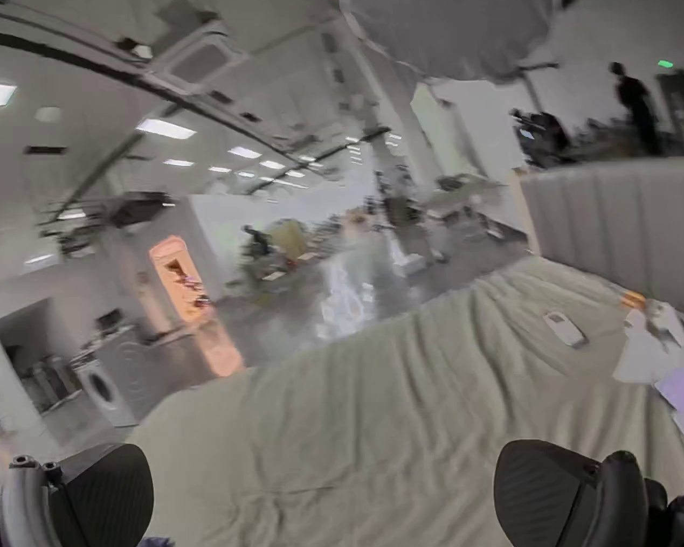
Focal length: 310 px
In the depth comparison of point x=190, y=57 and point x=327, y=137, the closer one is point x=190, y=57.
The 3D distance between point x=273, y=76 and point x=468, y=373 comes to 8.28 m.
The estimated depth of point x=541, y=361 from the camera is 0.59 m.
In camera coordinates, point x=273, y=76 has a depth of 6.72 m.
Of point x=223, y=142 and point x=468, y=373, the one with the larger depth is point x=223, y=142.
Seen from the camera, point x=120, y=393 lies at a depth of 2.12 m.
